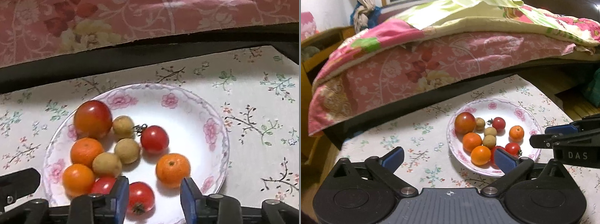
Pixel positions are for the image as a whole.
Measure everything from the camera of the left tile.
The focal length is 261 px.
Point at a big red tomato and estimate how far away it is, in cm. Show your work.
Pixel: (92, 119)
Endpoints: (73, 118), (112, 121)
Size in the image = √((112 - 73)² + (121 - 118)²) = 39 px
True size ≈ 4.3 cm
Distance = focal length · true size / size in the image = 261 · 4.3 / 39 = 28.8 cm
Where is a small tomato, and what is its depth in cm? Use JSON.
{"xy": [141, 197], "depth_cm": 21.4}
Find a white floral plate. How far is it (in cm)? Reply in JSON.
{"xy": [208, 112], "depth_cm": 26.4}
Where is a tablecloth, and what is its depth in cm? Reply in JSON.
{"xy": [273, 125], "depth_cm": 27.4}
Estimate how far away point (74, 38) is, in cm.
33.5
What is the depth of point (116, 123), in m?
0.281
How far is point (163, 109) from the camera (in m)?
0.300
